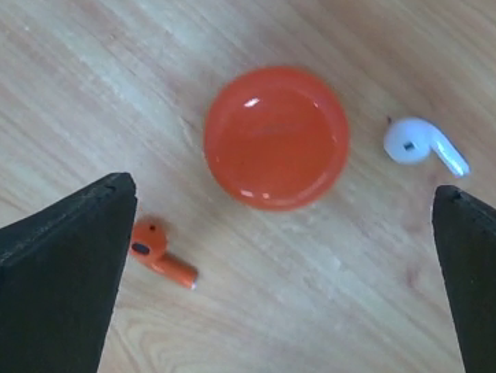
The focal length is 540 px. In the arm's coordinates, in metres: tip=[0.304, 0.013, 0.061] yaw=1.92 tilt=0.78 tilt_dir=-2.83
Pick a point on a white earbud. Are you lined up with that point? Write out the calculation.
White earbud: at (408, 140)
Spot straight below the gripper: (278, 176)
Gap right in the image ~ 0.045 m
Gap up in the image ~ 0.011 m
Image right, in the arm's axes = (cos(yaw), sin(yaw)) = (cos(1.92), sin(1.92)) = (-0.342, 0.940)
Image up, in the arm's axes = (-sin(yaw), cos(yaw)) = (-0.940, -0.342)
Move = gap right * image right + gap up * image up = 0.045 * (-0.342, 0.940) + 0.011 * (-0.940, -0.342) = (-0.026, 0.039) m
Goal = tip + move = (0.304, 0.013) + (-0.026, 0.039) = (0.278, 0.052) m
Distance to move = sqrt((-0.026)**2 + 0.039**2) = 0.047 m
Lined up (within 0.02 m)? 0.047 >= 0.02, so no
